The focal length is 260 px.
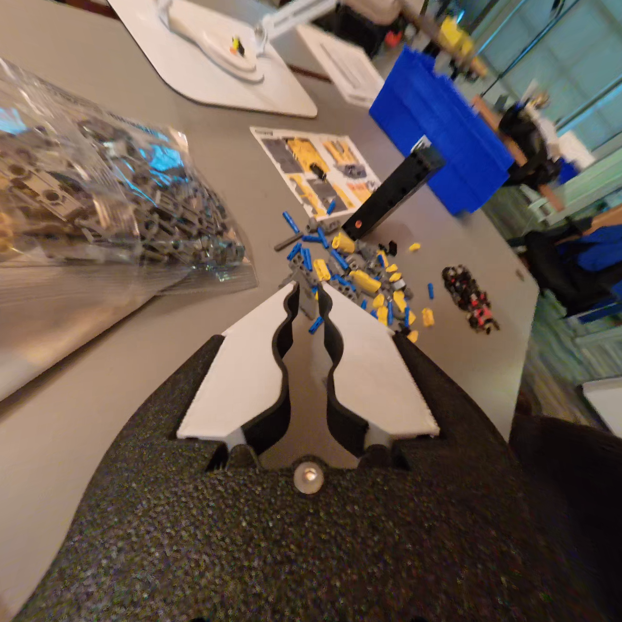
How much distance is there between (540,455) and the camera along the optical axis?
27.9cm

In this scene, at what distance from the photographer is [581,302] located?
1.759 metres

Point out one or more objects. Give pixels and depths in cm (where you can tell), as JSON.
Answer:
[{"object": "grey table", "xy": [201, 336]}, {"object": "blue bin", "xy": [441, 128], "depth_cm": 45.7}, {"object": "printed sheet", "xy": [313, 168], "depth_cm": 31.7}, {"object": "leaning black beam", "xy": [390, 195], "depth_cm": 25.4}]

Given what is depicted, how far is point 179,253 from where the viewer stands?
151mm

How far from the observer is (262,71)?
34.0 centimetres

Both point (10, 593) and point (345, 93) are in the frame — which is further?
point (345, 93)

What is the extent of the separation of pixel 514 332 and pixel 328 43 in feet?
2.269

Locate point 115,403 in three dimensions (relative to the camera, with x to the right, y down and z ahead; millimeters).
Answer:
(-99, 47, 132)

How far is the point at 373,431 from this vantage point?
65 mm

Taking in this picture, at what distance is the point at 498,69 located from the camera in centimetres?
486.9

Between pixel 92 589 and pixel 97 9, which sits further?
pixel 97 9

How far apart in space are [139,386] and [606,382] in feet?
11.803

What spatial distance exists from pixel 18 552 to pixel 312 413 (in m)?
0.144

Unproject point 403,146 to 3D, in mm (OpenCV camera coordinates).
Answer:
(180, -320, 507)

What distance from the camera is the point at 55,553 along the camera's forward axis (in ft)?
0.337

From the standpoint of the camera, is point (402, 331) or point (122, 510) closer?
point (122, 510)

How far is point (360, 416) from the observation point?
0.222 ft

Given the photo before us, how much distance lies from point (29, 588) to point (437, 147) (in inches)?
25.42
